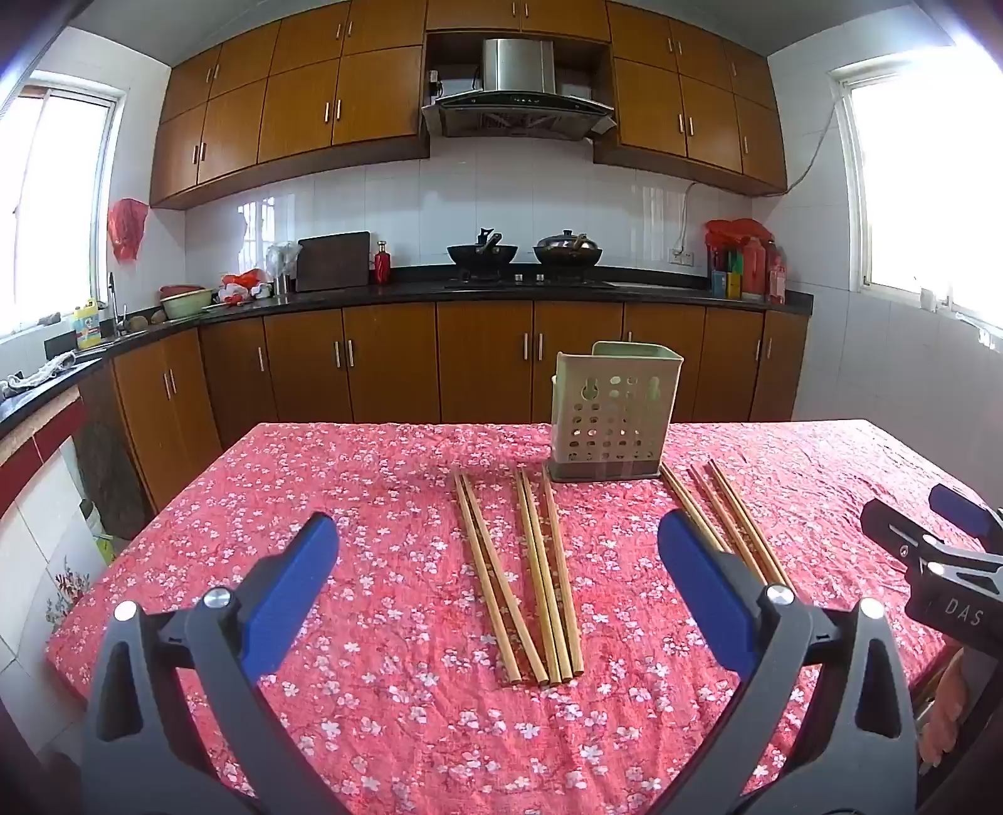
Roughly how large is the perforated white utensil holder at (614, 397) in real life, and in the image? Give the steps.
Actual size ≈ 15.7 cm
Edges: (612, 479), (619, 342)
Size in the image = sqrt((619 - 612)^2 + (479 - 342)^2) = 137 px
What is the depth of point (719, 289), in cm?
188.1
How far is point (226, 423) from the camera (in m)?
1.534
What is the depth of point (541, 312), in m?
1.488
